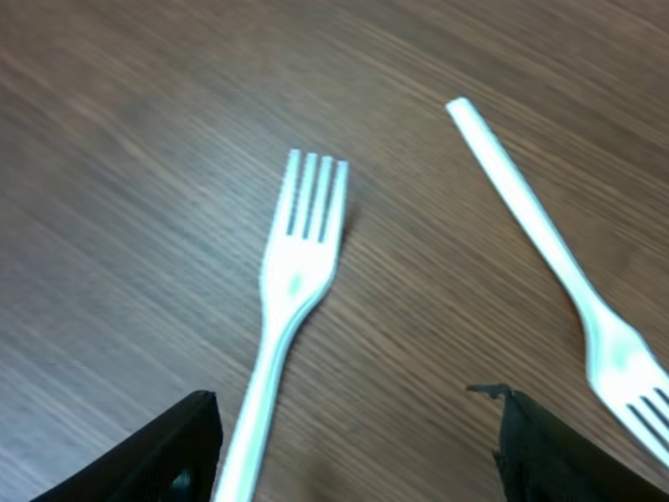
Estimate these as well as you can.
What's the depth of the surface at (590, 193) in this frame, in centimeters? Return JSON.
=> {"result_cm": 18.1}
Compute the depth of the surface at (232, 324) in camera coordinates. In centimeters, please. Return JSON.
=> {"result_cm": 17.7}
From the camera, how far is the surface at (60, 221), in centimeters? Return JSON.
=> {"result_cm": 18.9}
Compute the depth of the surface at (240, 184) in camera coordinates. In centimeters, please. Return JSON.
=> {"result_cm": 18.9}
